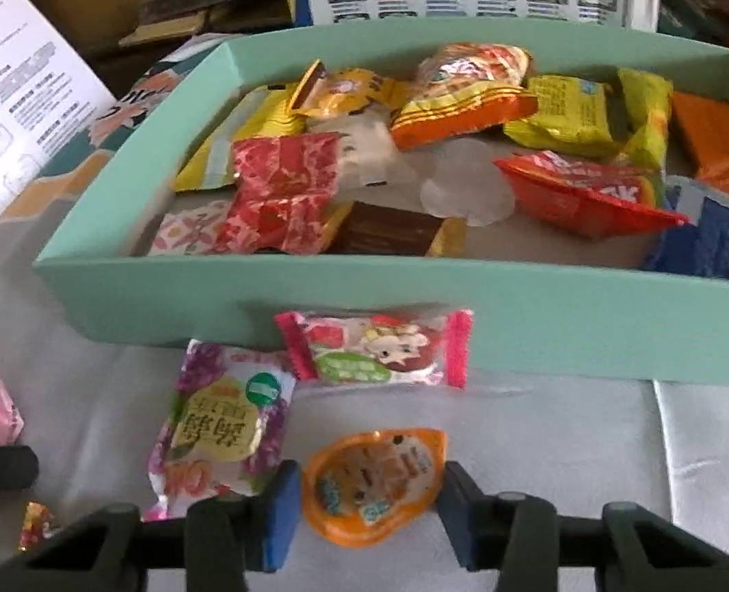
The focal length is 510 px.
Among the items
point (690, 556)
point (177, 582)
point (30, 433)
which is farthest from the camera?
point (30, 433)

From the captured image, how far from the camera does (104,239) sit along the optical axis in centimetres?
24.4

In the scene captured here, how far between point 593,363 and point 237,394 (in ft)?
0.45

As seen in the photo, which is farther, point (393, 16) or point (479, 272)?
point (393, 16)

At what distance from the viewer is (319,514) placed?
0.441ft

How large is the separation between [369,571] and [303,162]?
7.87 inches

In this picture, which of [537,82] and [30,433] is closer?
[30,433]

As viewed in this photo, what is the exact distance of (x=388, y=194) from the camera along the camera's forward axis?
268 mm

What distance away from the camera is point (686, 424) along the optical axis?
0.529 feet

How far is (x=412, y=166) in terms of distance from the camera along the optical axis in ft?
0.93

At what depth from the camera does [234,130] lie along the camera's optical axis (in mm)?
304

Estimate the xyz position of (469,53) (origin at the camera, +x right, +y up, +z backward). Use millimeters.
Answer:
(63, 150, -282)

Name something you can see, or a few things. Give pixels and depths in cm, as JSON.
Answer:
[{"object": "pink-edged candy packet", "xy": [377, 350], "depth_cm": 17.1}, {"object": "purple-flowered packet", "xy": [221, 427], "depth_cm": 18.2}, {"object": "small foil candy", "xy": [36, 521], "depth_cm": 16.0}, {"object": "mint-green box", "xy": [556, 318], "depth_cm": 16.1}, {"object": "orange jelly cup", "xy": [375, 482], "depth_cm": 13.7}]

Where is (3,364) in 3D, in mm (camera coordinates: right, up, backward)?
(-210, -33, -239)

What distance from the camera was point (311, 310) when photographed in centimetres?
18.2

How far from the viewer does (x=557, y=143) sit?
26.8 cm

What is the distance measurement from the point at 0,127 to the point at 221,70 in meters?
0.26

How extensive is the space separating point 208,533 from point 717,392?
0.632 feet
